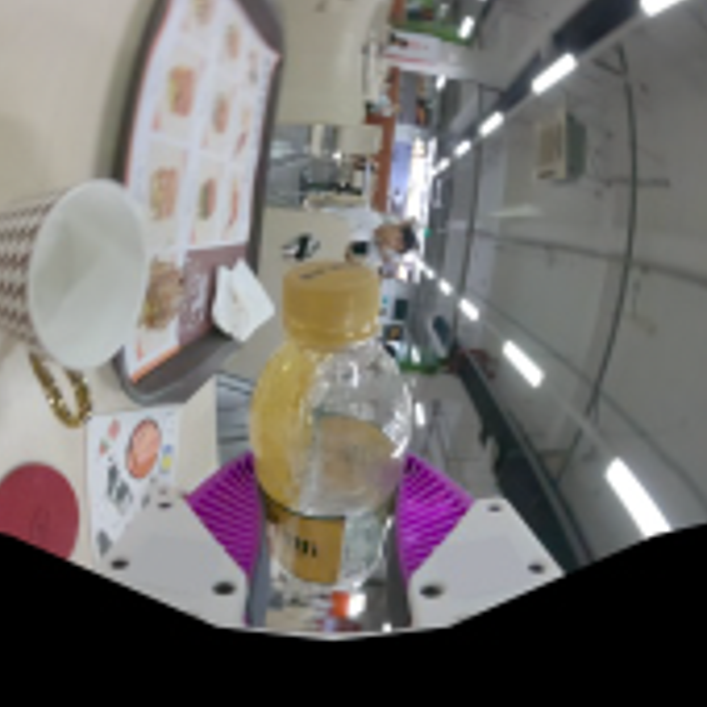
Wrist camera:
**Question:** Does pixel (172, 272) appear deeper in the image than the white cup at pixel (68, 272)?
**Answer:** Yes.

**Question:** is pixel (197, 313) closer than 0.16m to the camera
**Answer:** No.

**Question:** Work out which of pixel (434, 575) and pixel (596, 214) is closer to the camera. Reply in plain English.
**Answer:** The nearer to the camera, of pixel (434, 575) and pixel (596, 214), is pixel (434, 575).

